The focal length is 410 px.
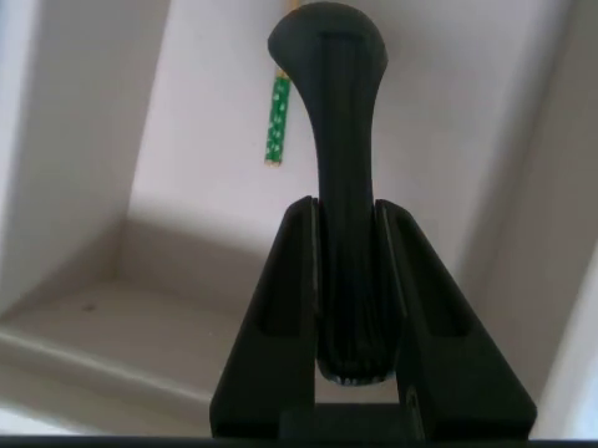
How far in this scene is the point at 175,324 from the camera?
13.03 inches

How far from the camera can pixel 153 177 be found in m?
0.38

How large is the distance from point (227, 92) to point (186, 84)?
3.7cm

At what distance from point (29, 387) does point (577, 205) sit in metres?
0.34

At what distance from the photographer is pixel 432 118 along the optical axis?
1.139 feet

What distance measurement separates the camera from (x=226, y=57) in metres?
0.36

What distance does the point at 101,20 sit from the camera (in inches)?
10.80

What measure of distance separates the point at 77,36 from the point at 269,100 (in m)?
0.15

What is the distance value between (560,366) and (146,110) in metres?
0.36

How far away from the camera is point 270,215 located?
1.231 ft

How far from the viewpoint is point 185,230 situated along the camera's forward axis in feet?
1.27

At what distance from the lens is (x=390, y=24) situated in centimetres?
33.1

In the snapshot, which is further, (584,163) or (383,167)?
(383,167)

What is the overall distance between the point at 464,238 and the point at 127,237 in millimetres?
309

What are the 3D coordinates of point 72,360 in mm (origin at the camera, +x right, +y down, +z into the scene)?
(-135, 82, 248)

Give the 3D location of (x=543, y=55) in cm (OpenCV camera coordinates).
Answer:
(20.1, -13.8, 32.1)

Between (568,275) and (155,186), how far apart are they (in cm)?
33.4

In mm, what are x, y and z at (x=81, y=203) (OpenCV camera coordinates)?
(-161, -15, 308)

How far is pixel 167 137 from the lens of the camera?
1.222 feet

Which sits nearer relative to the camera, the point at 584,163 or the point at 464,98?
the point at 584,163
